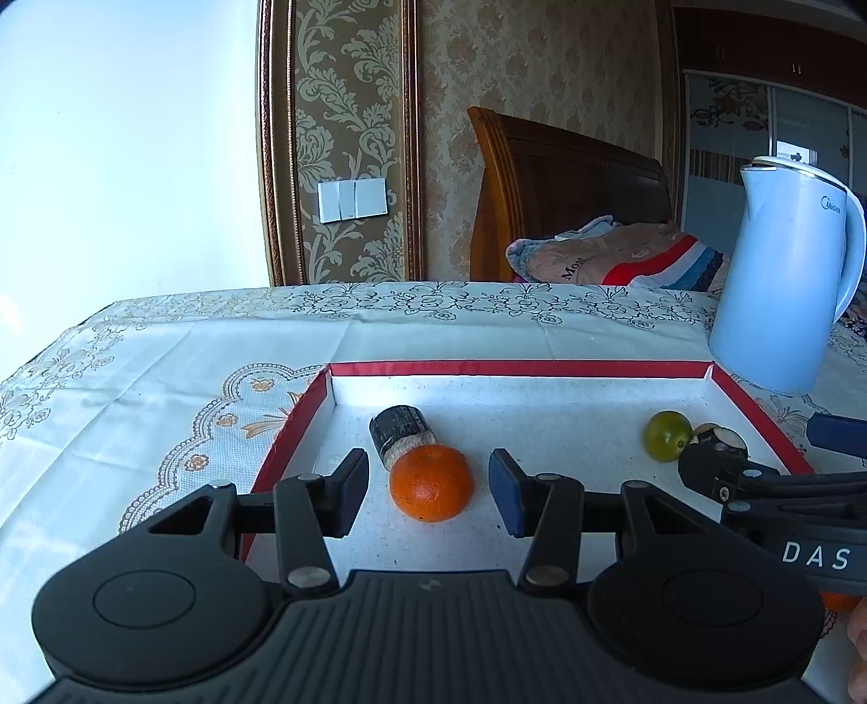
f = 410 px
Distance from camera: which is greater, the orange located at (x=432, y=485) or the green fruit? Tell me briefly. Probably the green fruit.
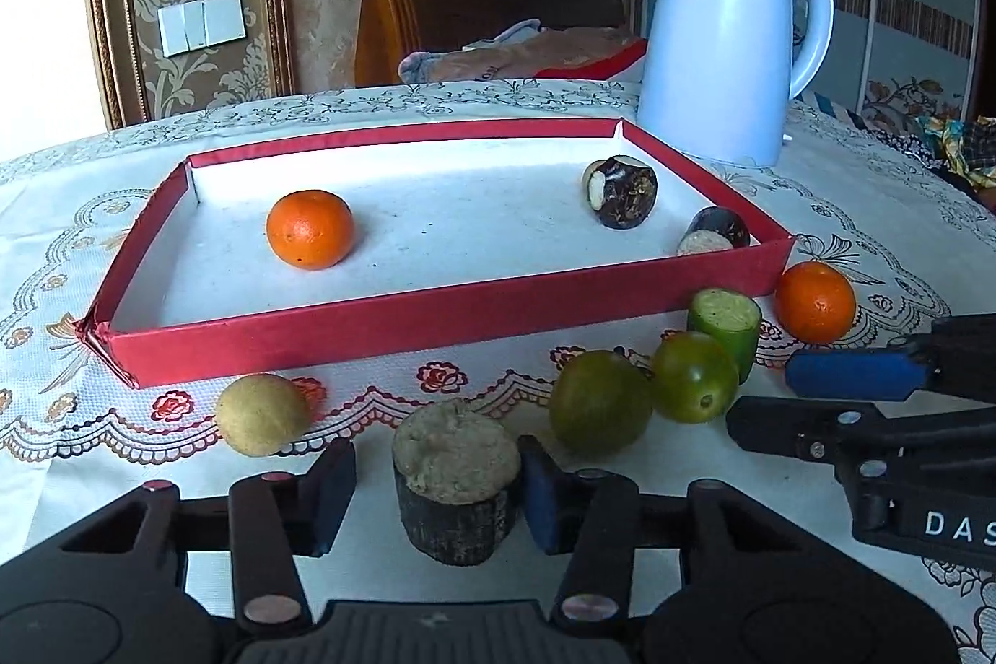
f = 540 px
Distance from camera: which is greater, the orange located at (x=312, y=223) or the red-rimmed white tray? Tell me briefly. Probably the red-rimmed white tray.
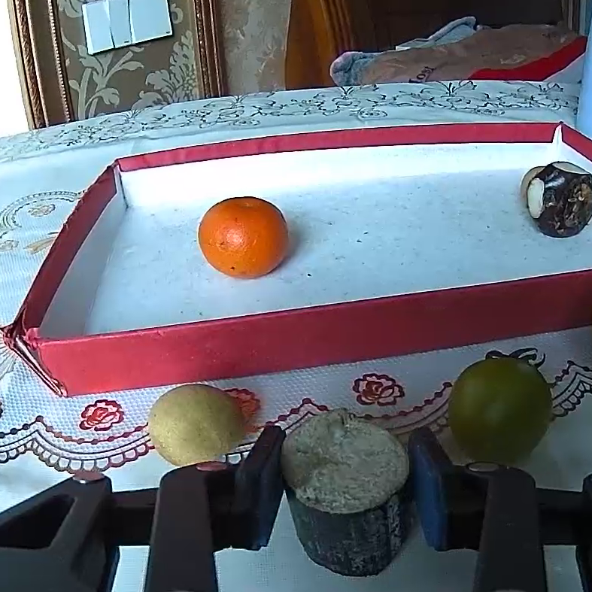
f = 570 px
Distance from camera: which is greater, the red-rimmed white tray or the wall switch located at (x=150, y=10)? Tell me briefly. Probably the wall switch.
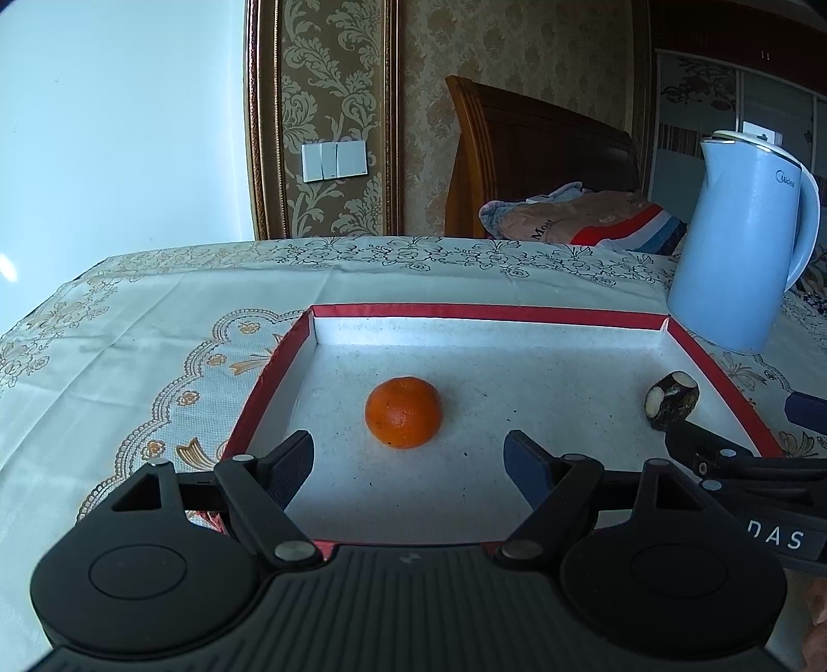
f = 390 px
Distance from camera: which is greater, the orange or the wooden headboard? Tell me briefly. Probably the wooden headboard.
